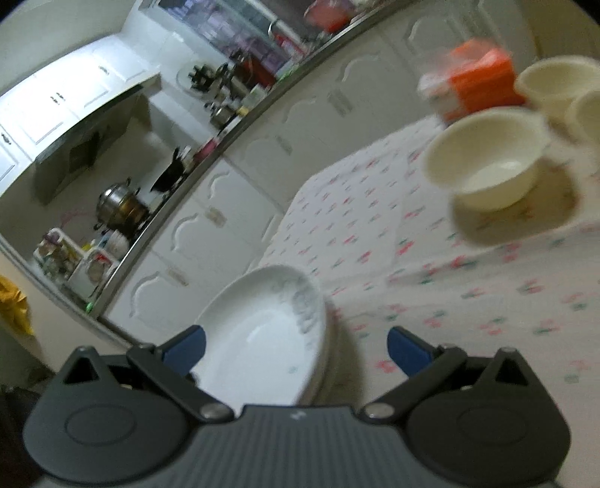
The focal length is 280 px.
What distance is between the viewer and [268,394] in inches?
6.63

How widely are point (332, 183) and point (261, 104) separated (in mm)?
1079

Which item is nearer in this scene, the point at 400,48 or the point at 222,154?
the point at 400,48

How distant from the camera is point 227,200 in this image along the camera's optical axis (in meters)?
1.472

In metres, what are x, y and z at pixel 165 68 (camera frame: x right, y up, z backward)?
(-0.933, 1.367, -1.454)

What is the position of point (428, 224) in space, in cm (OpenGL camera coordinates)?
(10.5, 3.1, -20.9)

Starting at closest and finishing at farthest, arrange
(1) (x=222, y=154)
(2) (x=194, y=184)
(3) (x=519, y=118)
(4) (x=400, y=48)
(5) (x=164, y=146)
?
(3) (x=519, y=118) < (4) (x=400, y=48) < (2) (x=194, y=184) < (1) (x=222, y=154) < (5) (x=164, y=146)

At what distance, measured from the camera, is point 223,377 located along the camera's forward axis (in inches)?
8.65

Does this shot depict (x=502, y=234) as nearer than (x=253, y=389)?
Yes

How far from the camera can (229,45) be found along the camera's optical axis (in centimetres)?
142.8

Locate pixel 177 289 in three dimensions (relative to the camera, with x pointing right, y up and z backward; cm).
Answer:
(-53.5, -11.8, -115.6)

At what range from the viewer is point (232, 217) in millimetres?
1475

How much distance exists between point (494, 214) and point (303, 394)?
0.571 feet

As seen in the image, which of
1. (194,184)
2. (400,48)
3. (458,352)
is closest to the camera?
(458,352)

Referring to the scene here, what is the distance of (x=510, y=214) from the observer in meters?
0.152

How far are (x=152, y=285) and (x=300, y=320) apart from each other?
1068 millimetres

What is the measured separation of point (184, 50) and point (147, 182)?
0.971 metres

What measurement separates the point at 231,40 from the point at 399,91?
1229 millimetres

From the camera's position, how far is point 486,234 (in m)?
0.160

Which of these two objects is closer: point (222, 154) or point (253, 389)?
point (253, 389)

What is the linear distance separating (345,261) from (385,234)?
0.046m

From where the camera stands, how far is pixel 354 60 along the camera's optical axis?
0.940 meters

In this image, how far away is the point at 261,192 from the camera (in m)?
1.671
